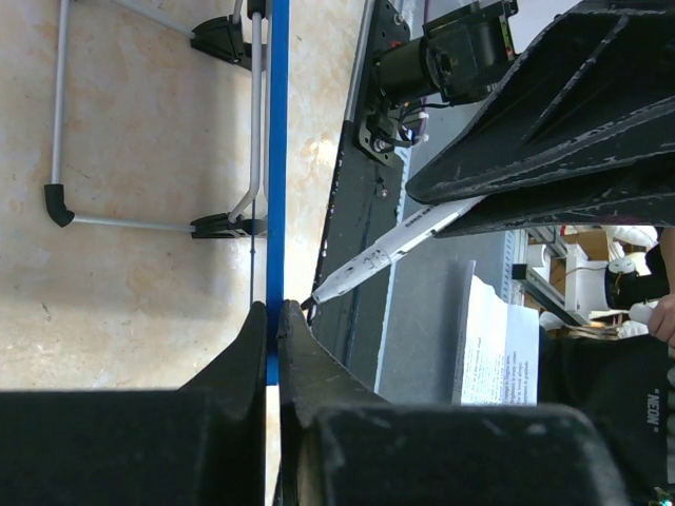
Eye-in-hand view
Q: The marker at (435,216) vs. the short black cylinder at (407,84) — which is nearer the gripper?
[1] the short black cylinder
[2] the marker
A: 2
